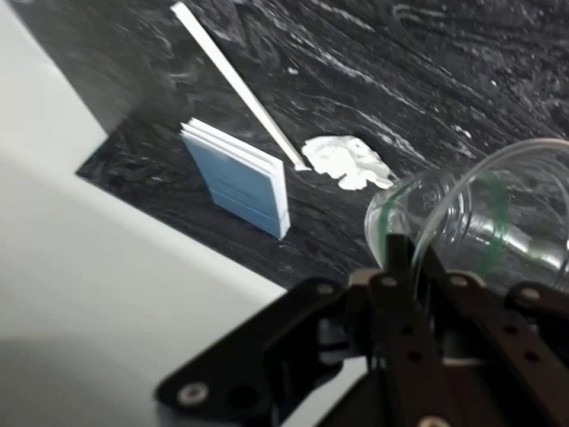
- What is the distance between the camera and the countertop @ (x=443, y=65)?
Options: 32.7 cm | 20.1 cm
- 32.7 cm
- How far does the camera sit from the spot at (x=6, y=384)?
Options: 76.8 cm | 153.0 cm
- 76.8 cm
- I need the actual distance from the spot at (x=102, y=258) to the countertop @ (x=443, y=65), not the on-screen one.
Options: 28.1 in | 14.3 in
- 28.1 in
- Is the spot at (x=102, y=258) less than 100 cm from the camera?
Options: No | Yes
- Yes
